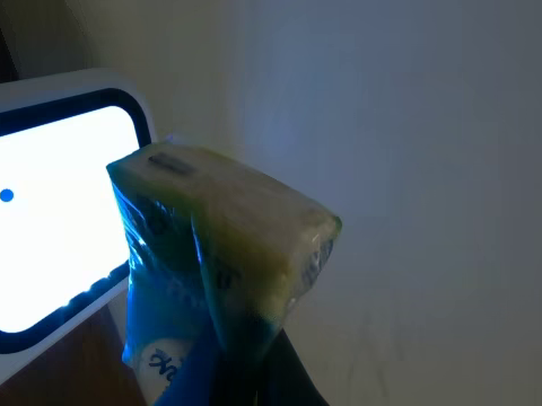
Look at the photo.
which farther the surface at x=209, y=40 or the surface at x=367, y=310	the surface at x=367, y=310
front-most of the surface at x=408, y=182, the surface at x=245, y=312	the surface at x=245, y=312
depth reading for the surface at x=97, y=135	0.129m
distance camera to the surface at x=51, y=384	0.212m
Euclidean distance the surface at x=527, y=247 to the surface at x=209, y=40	0.196m
